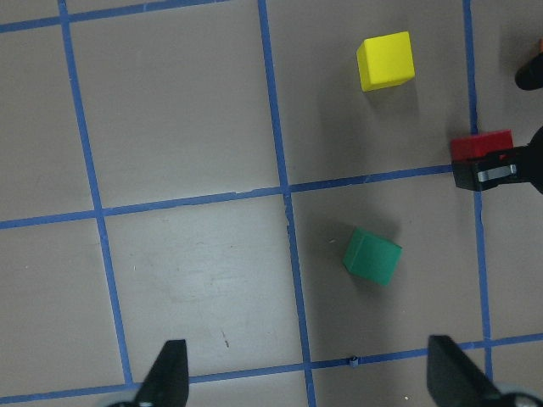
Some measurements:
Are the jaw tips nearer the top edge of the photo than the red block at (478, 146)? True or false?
False.

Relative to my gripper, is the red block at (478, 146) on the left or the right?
Hmm, right.

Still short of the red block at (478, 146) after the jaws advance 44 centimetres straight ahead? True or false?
False

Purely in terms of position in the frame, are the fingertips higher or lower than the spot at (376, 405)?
In the frame, the fingertips appear higher than the spot at (376, 405).

